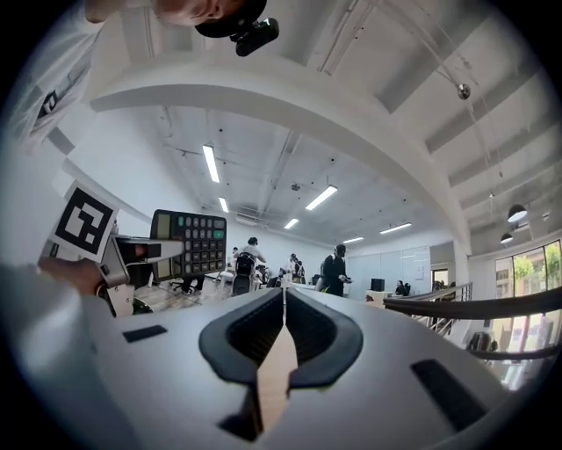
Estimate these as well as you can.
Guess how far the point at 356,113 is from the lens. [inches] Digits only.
39.8
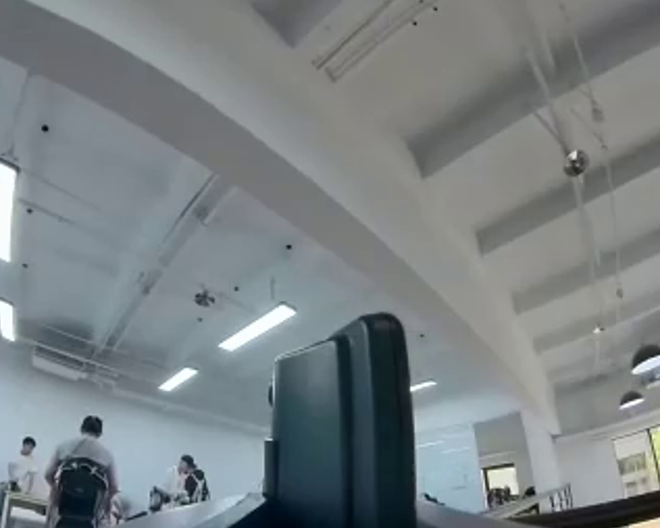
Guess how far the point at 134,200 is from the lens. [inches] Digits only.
109.9
